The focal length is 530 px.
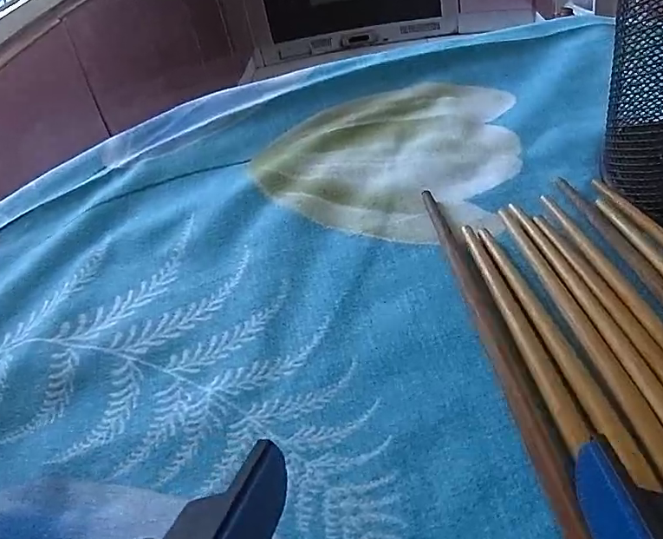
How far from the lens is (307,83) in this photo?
28.6 centimetres

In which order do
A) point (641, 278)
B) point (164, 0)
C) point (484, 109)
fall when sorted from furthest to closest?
1. point (164, 0)
2. point (484, 109)
3. point (641, 278)

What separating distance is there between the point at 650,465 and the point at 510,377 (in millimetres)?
47

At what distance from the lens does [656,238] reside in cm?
16.5

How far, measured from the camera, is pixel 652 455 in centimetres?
11.3

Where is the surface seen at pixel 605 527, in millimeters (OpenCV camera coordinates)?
(50, 48, 82)

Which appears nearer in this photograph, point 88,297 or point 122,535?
point 122,535

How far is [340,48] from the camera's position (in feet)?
7.519

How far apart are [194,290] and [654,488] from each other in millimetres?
168

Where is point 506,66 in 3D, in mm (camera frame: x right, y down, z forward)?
(95, -118, 278)

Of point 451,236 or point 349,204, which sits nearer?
point 451,236

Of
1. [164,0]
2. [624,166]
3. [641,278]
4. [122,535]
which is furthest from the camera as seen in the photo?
[164,0]

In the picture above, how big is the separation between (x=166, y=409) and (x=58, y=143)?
0.867 m

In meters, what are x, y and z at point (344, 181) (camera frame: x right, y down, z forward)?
(0.005, -0.038, 0.228)

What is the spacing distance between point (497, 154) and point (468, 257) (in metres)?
0.068

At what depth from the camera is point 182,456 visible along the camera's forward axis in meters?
0.149

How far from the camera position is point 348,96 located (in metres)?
0.278

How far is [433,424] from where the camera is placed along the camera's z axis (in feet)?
0.457

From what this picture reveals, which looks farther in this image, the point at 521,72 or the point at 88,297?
the point at 521,72

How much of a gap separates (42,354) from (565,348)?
19.2cm

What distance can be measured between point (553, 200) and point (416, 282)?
6.6cm

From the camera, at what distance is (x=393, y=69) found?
28.4 cm

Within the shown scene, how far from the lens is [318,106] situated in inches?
10.88
